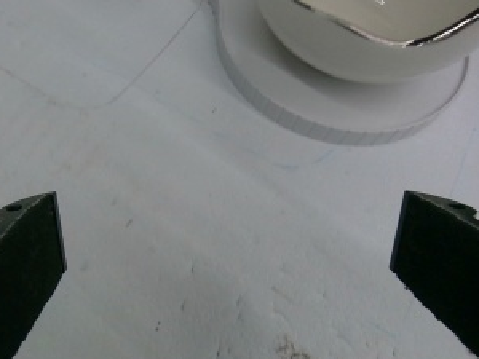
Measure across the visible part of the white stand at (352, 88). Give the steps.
Physical span ≈ 14.2 cm
Edge pixels: (219, 51), (439, 112)
Span in pixels = √((439 - 219)² + (112 - 51)²) = 228 px
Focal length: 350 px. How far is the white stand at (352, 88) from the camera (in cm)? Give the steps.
Distance from the camera = focal length · physical span / span in pixels = 350 · 14.2 / 228 = 21.8 cm
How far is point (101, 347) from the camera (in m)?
0.167
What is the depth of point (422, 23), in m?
0.209
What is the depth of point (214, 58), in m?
0.235
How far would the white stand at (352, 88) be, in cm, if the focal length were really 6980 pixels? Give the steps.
Distance from the camera = focal length · physical span / span in pixels = 6980 · 14.2 / 228 = 434.7 cm
